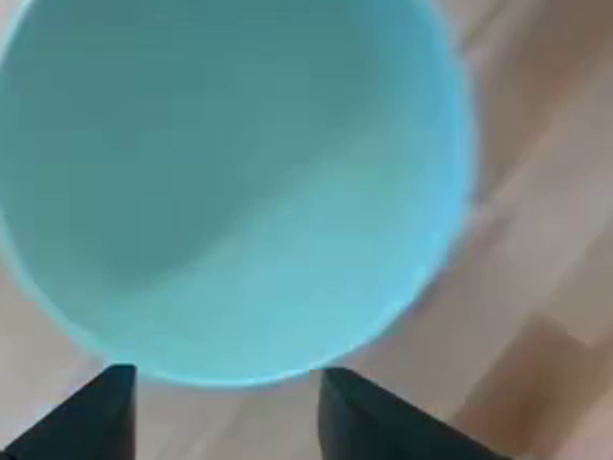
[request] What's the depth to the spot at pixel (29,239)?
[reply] 0.207 m
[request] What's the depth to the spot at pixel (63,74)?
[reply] 0.223 m
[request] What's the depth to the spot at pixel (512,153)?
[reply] 0.313 m
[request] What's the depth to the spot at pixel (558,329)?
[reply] 0.314 m
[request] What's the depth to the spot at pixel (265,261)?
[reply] 0.276 m
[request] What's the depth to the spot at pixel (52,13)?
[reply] 0.210 m
